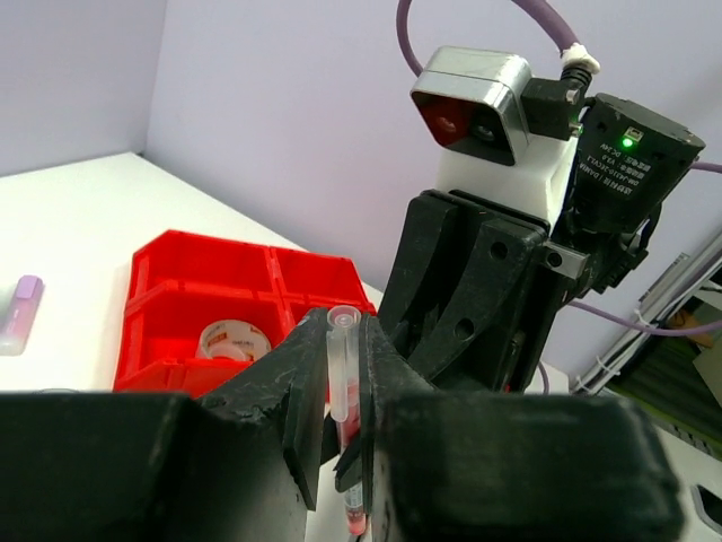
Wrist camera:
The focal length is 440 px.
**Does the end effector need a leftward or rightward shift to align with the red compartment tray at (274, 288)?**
left

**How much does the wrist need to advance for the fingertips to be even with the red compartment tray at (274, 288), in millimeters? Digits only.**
273

